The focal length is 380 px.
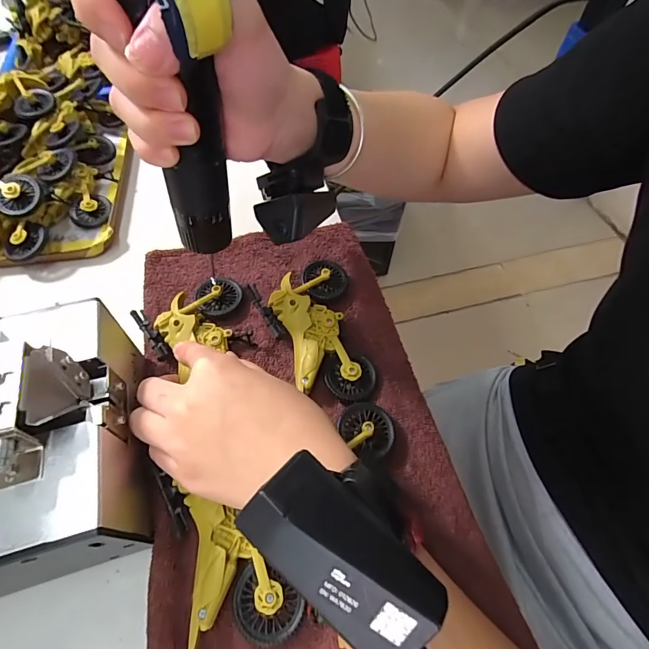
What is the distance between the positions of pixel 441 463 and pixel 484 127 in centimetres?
24.7

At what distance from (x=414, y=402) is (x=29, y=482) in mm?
219

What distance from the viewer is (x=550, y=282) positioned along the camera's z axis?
1.27 m

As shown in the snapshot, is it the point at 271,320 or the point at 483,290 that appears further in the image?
the point at 483,290

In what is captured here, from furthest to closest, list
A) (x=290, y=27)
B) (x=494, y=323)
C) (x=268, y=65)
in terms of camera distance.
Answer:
(x=494, y=323), (x=290, y=27), (x=268, y=65)

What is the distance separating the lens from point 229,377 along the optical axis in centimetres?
19.3

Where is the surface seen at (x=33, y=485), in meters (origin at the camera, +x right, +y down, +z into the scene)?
(-0.125, 0.070, 0.161)

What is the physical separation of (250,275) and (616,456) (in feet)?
1.04

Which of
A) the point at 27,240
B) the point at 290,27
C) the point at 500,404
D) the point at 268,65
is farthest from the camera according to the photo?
the point at 290,27

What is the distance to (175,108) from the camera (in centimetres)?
17.0

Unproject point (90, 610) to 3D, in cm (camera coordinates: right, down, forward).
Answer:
(-12.7, 15.5, 20.2)

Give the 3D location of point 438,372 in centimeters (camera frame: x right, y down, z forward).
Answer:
(35.8, 15.1, 121.6)

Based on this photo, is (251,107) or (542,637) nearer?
(251,107)

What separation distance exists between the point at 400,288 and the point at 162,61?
1148 millimetres

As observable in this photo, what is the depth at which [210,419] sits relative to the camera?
186 millimetres

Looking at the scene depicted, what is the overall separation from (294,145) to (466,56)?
2735mm

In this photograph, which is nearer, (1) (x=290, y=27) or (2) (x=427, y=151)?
(2) (x=427, y=151)

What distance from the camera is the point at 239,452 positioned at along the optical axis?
181 millimetres

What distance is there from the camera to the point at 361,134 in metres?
0.26

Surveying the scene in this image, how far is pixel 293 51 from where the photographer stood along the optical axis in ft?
3.62

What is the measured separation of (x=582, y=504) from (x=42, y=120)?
1.911 feet

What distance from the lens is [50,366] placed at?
17.9 cm

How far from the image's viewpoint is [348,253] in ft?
1.10
